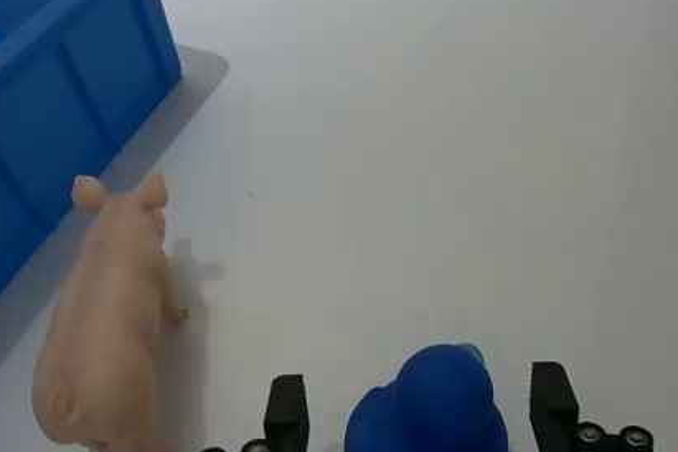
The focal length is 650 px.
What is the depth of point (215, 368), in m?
0.22
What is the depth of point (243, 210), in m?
0.26
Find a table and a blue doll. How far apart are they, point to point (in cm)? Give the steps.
Table: at (667, 129), depth ≈ 28.5 cm
Blue doll: at (431, 447), depth ≈ 16.1 cm
Offset in the image plane ≈ 14.8 cm
Depth offset = 28.5 - 16.1 = 12.4 cm
Distance = √(offset in the image plane² + depth offset²) = √(14.8² + 12.4²) = 19.3 cm
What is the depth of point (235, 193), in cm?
26.9
